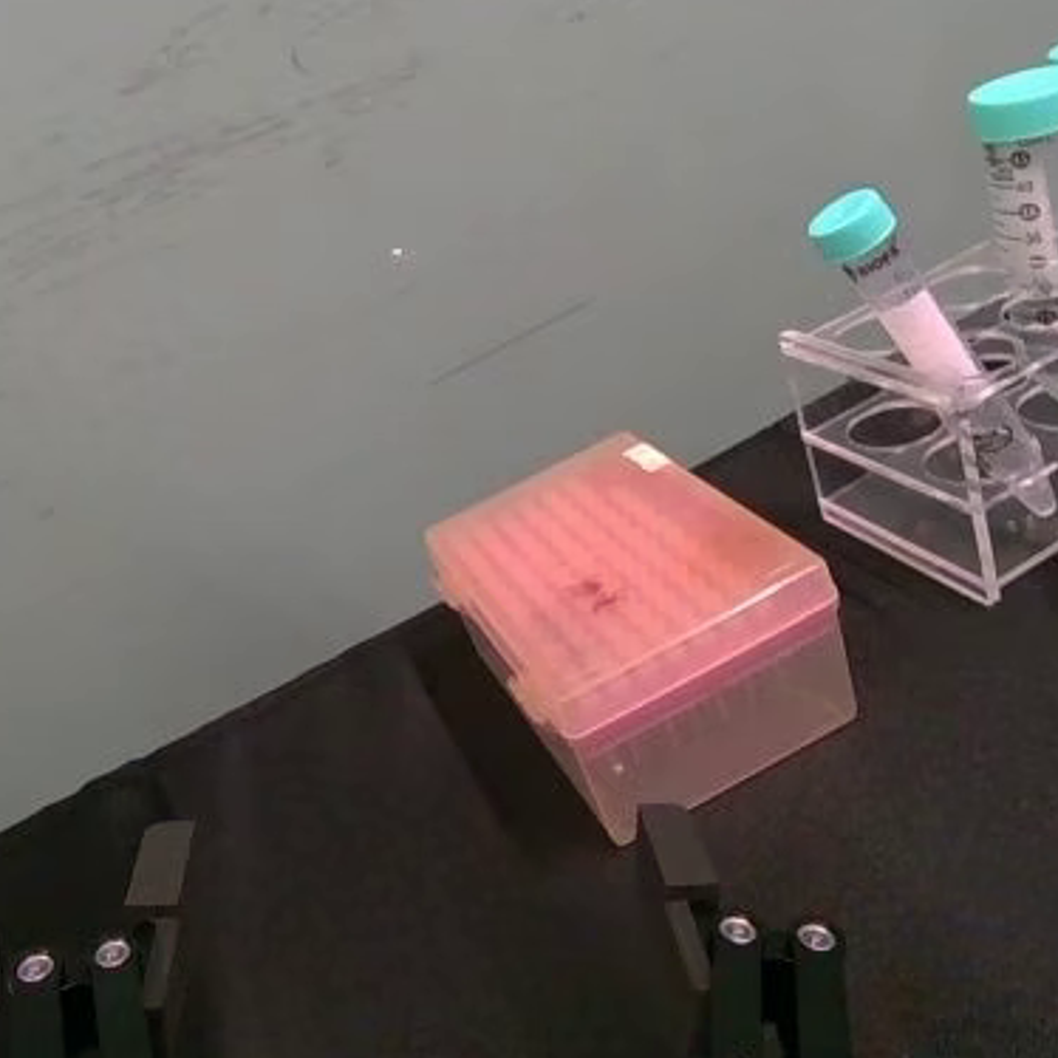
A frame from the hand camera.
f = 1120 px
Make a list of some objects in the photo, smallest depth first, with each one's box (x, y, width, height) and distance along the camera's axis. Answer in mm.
- pink pipette tip box: [427, 436, 430, 407]; 292 mm
- centrifuge tube with turquoise cap: [809, 187, 246, 331]; 310 mm

